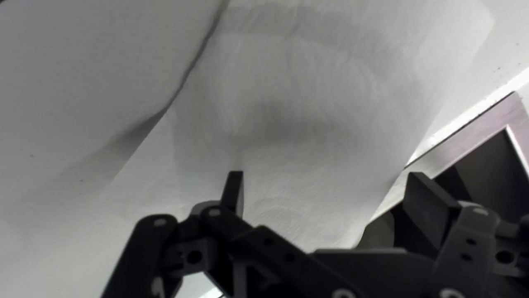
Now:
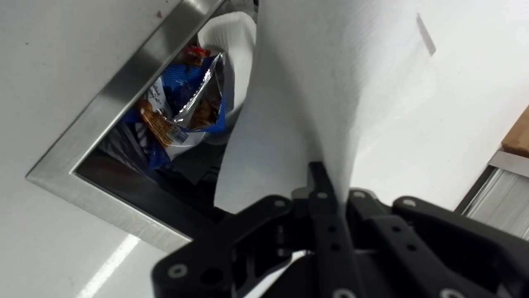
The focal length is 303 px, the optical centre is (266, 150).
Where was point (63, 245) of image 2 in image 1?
out of view
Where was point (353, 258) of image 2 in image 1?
on the gripper
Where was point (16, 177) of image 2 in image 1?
out of view
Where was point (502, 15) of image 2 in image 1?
out of view
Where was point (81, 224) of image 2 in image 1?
out of view
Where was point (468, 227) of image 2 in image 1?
on the gripper
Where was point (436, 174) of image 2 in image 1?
out of view
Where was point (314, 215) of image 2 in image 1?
on the gripper
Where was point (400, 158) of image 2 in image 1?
out of view
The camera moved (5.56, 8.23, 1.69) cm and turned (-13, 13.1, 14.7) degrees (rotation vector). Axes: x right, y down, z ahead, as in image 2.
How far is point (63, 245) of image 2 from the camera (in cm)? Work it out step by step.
In image 1: out of view, so can't triangulate
Depth by eye ≈ 20.4 cm
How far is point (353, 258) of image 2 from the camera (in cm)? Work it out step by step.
In image 1: it moves with the camera, so can't triangulate
Depth by eye ≈ 8.4 cm
